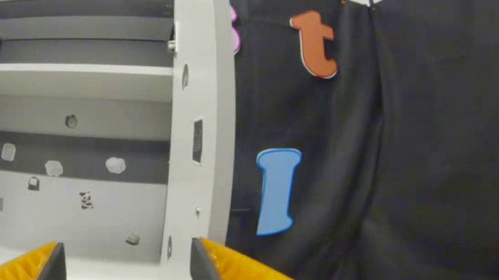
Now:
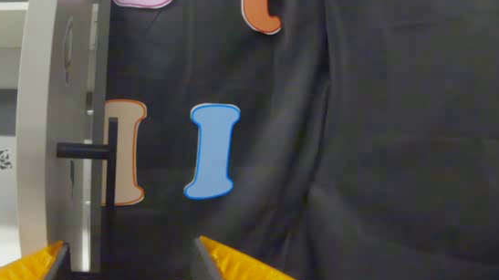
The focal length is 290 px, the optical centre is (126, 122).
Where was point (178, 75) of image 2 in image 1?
[245, 123]
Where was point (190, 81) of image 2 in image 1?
[256, 128]
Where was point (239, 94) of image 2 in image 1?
[300, 138]
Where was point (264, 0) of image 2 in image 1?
[320, 44]
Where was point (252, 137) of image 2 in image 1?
[311, 178]
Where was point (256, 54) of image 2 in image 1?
[315, 98]
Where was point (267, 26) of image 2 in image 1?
[325, 71]
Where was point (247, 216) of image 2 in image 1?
[303, 250]
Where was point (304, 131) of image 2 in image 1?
[358, 169]
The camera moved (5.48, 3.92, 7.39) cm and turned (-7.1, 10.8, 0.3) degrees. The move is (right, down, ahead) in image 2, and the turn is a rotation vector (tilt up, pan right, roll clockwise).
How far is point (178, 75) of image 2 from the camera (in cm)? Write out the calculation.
Same point in image 1: (245, 123)
Lens distortion: too large to triangulate
Depth: about 72.6 cm
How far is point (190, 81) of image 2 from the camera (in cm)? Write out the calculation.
Same point in image 1: (256, 128)
Lens distortion: too large to triangulate
Depth: about 73.1 cm
